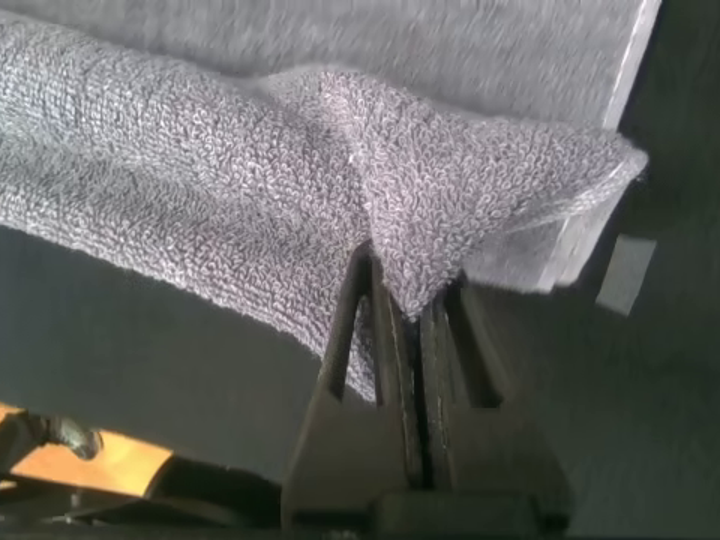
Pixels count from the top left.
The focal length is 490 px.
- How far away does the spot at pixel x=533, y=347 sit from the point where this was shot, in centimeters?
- 21.0 cm.
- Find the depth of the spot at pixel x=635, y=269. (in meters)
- 0.186 m.
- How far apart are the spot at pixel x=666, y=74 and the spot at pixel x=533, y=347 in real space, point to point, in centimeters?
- 11.4 cm.
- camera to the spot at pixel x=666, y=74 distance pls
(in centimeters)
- 15.9 cm.
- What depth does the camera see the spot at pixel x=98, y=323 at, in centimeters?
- 28.2 cm.
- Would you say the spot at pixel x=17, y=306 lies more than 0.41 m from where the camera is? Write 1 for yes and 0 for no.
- 0
